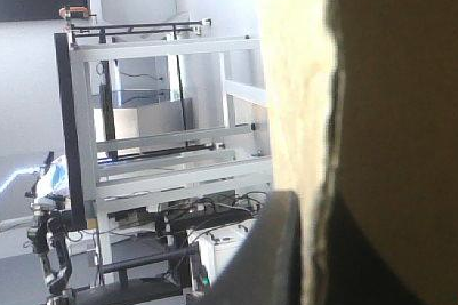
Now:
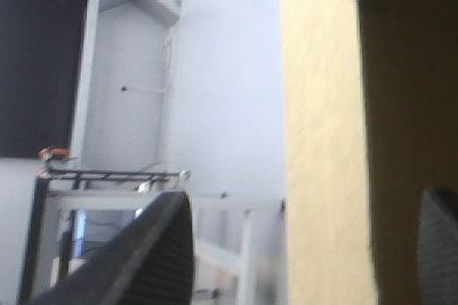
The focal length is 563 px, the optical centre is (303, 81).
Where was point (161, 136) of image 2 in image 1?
out of view
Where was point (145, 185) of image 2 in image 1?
[171, 35]
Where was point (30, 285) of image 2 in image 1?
[73, 133]
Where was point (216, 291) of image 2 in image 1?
[253, 125]
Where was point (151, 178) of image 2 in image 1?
[175, 28]
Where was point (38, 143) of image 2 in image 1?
[56, 3]
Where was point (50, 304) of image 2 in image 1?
on the gripper
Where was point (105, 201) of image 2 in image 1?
[129, 52]
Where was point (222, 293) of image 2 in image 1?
[259, 125]
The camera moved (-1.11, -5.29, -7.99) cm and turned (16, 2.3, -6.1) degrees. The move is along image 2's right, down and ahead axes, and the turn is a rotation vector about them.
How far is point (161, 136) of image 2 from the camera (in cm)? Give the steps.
Match in image 1: out of view, so can't triangulate
Estimated depth ≈ 507.0 cm
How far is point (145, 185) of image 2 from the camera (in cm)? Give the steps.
Match in image 1: (171, 35)
Lens distortion: small
With the camera's turn undone = (171, 35) rotated by (-16, -2.3, 6.1) degrees = (142, 178)
Parallax in y = 178 - 185 = -7 px, too small to triangulate
Estimated depth ≈ 469.3 cm
